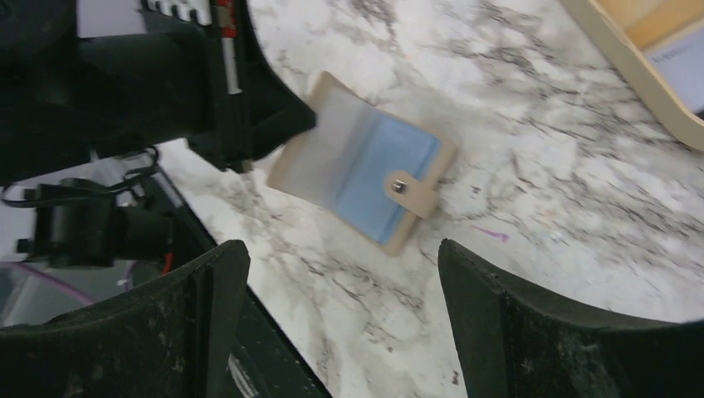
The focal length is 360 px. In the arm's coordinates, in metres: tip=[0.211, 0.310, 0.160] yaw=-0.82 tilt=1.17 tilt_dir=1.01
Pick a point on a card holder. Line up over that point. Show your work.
Card holder: at (363, 166)
Spot straight below the gripper: (449, 262)
Gap right in the image: about -0.066 m
Gap up in the image: about 0.085 m
Image right, in the arm's axes = (cos(yaw), sin(yaw)) = (cos(-0.82), sin(-0.82)) = (0.682, -0.731)
Image up, in the arm's axes = (-sin(yaw), cos(yaw)) = (0.731, 0.682)
Move = gap right * image right + gap up * image up = -0.066 * (0.682, -0.731) + 0.085 * (0.731, 0.682) = (0.017, 0.106) m
Goal = tip + move = (0.211, 0.310) + (0.017, 0.106) = (0.228, 0.416) m
Length of the move = sqrt(0.017^2 + 0.106^2) = 0.107 m
Lined up before moving (within 0.02 m)? 0.107 >= 0.02, so no
